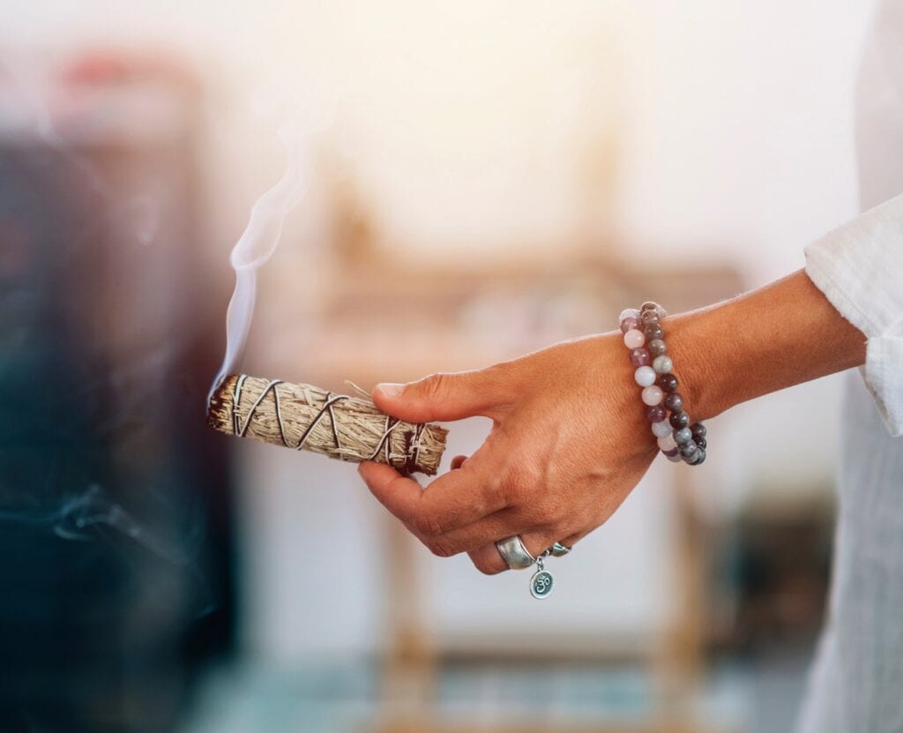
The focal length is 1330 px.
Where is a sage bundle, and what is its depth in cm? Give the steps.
Pixel: (323, 423)
Edge pixels: (211, 398), (444, 451)
Apparent span = sqrt((444 - 211)**2 + (451 - 398)**2) = 239 px
Actual span ~ 10.3 cm
Depth = focal length * actual span / apparent span = 1330 * 10.3 / 239 = 57.3 cm
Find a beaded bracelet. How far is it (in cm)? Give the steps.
Pixel: (661, 385)
Edge pixels: (634, 308), (690, 465)
Apparent span = sqrt((690 - 634)**2 + (465 - 308)**2) = 167 px
Actual span ~ 6.8 cm
Depth = focal length * actual span / apparent span = 1330 * 6.8 / 167 = 54.2 cm
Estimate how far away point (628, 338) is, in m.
0.548
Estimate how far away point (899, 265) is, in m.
0.507
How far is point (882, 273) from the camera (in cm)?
50.9
